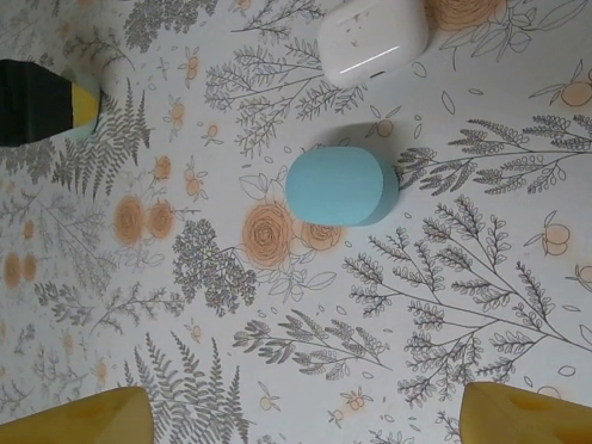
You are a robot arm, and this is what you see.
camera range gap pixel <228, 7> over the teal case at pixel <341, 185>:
0.094 metres.
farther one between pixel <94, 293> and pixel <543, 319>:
Pixel <94, 293>.
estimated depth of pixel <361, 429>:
0.247 metres.
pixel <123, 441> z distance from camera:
0.080 metres.
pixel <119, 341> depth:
0.379 metres.
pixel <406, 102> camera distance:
0.242 metres.
